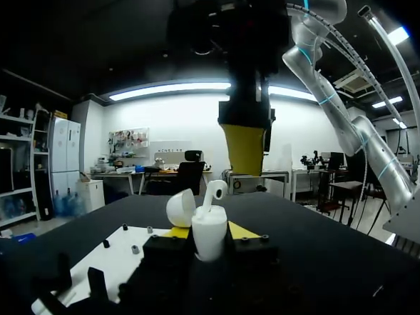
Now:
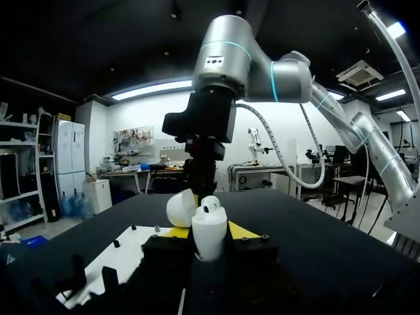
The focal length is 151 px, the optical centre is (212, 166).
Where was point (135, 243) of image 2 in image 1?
[126, 244]
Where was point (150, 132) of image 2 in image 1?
[146, 134]
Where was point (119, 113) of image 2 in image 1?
[115, 114]
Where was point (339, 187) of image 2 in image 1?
[333, 193]
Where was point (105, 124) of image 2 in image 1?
[101, 124]
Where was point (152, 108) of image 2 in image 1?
[149, 110]
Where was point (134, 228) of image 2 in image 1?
[125, 229]
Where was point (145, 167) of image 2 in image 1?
[139, 169]
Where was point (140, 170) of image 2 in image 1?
[134, 172]
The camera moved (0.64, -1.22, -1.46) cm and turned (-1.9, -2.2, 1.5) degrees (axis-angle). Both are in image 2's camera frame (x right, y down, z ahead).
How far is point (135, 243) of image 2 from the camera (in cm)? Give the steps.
In image 1: (126, 244)
Lens distortion: too large to triangulate
Depth ≈ 23.2 cm
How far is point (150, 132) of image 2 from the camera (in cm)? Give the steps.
In image 1: (146, 134)
Lens distortion: too large to triangulate
Depth ≈ 311.6 cm
